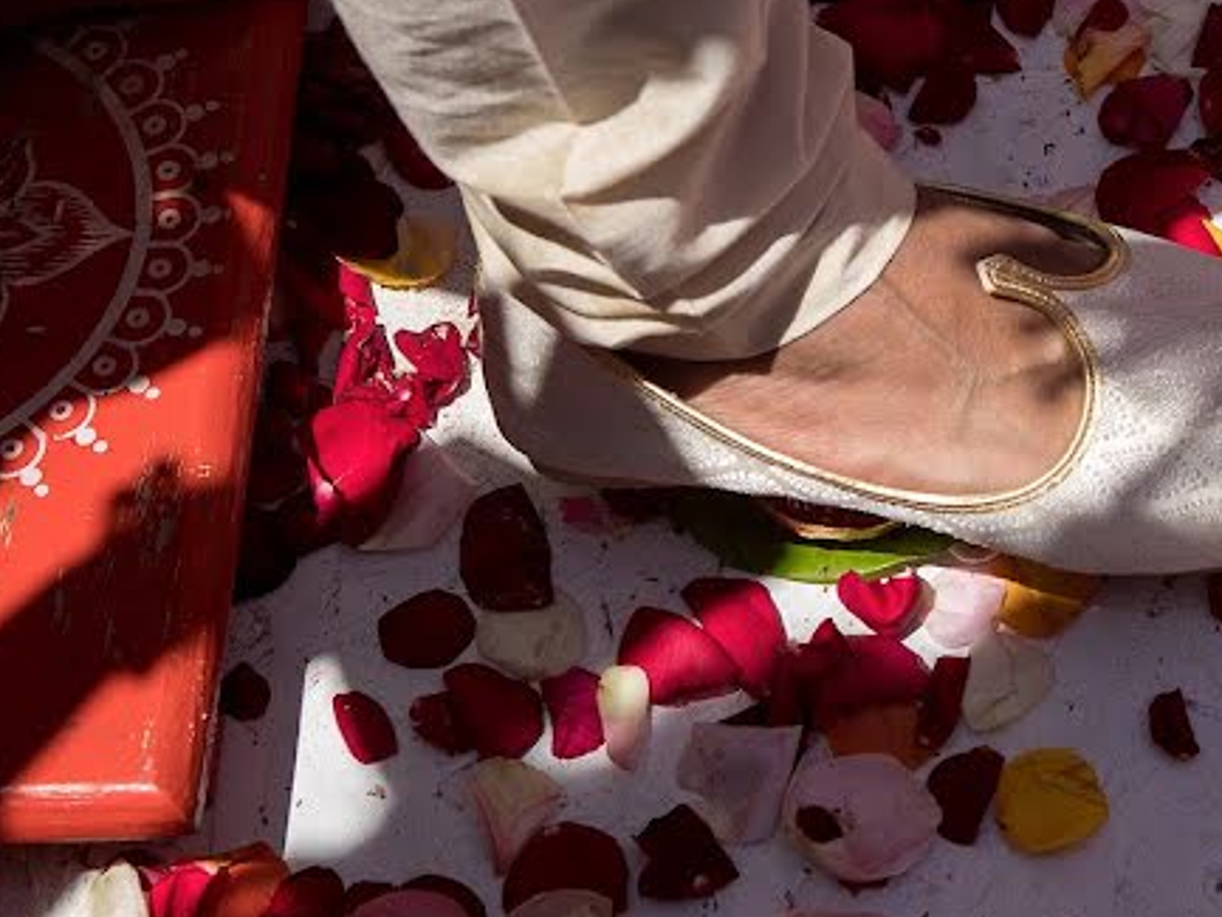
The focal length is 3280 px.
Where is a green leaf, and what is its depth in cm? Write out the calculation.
Location: (791, 551)
Edges: (673, 520), (952, 548)
Size in pixels = sqrt((952 - 673)**2 + (548 - 520)**2) = 280 px
Physical size ~ 8.2 cm
Distance from the camera = focal length * physical size / size in pixels = 3280 * 8.2 / 280 = 96.1 cm
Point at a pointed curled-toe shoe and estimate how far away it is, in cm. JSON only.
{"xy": [1150, 438], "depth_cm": 89.6}
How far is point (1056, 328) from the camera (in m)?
0.899
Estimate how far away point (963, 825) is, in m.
0.931
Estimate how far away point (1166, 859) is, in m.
0.927
